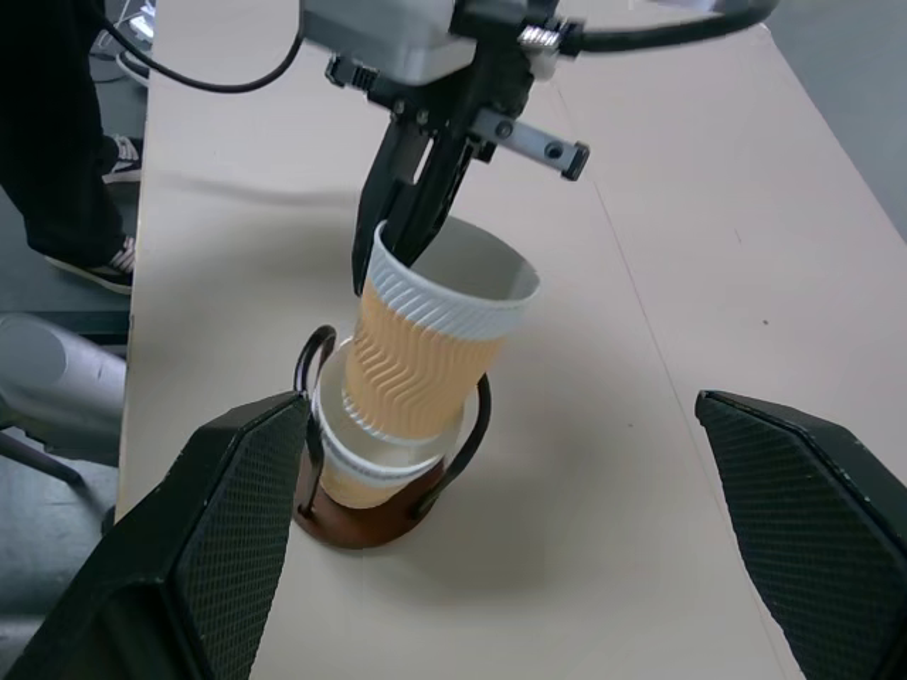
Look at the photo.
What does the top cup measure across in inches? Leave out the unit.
2.2
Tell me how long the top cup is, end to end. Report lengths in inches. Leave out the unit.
3.9
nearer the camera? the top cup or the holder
top cup
